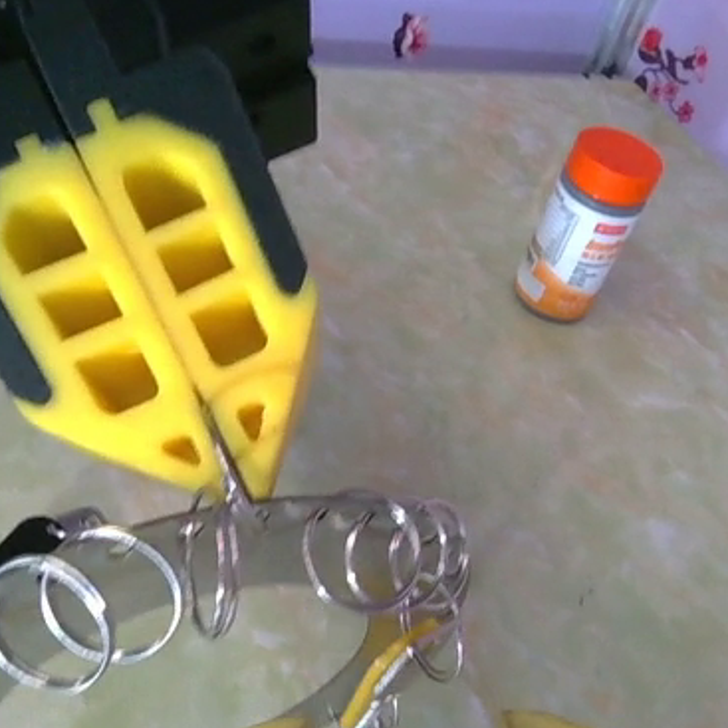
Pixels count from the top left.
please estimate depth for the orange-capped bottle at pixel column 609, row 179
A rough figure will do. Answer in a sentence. Along the camera's viewing axis, the orange-capped bottle at pixel column 609, row 179 is 42 centimeters out.
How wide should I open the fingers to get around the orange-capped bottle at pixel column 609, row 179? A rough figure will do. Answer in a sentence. The width across the orange-capped bottle at pixel column 609, row 179 works out to 5 centimeters.
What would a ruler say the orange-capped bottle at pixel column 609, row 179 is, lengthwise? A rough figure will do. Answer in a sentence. Measured along its longest side, the orange-capped bottle at pixel column 609, row 179 is about 12 centimeters.
